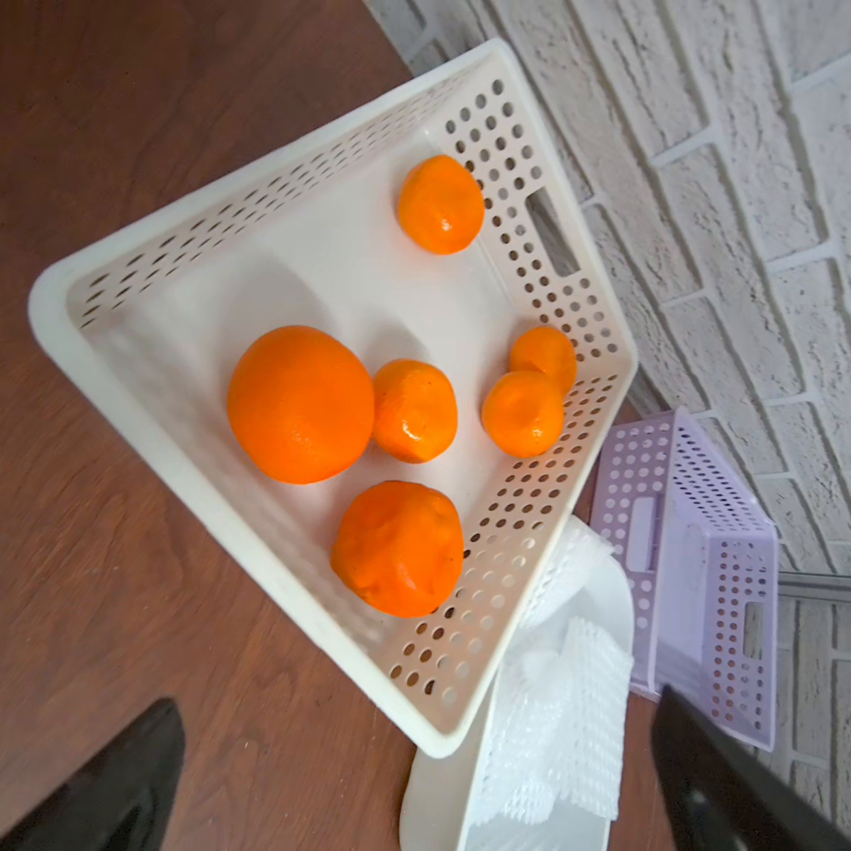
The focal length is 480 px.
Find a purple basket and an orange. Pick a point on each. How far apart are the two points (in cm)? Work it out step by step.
Purple basket: at (689, 530), depth ~ 64.3 cm
Orange: at (301, 391), depth ~ 22.9 cm
Gap across the image ~ 44.0 cm
Depth gap = 64.3 - 22.9 = 41.4 cm
Total distance = sqrt(gap across the image**2 + depth gap**2) = sqrt(44.0**2 + 41.4**2) = 60.4 cm
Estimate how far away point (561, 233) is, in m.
0.410
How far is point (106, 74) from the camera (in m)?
0.238
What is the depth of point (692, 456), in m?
0.537
